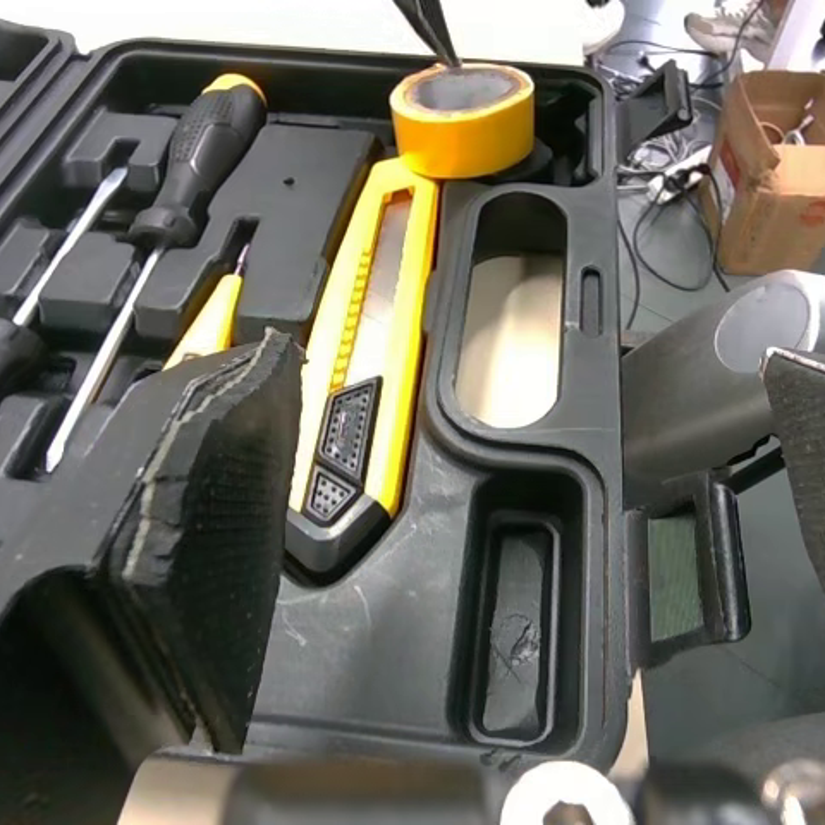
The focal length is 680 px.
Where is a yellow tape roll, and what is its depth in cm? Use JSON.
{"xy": [463, 141], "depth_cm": 21.1}
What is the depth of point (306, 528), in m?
0.153
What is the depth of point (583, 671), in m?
0.131
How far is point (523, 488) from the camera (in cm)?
16.2
